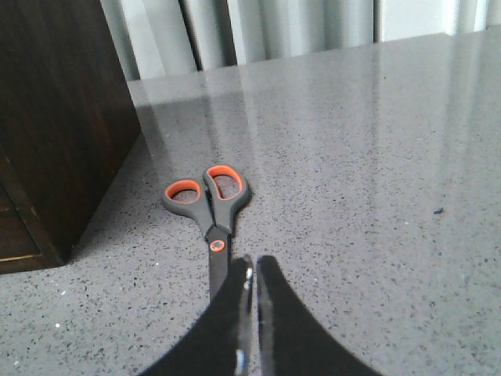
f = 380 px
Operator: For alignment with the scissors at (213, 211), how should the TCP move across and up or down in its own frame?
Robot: You'd move 1.2 in left and 2.6 in down.
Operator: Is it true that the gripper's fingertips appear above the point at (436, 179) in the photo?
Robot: No.
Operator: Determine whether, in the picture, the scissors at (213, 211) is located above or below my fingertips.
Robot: The scissors at (213, 211) appears above the fingertips in the picture.
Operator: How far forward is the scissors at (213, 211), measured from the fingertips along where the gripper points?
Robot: Around 7.6 in to go.
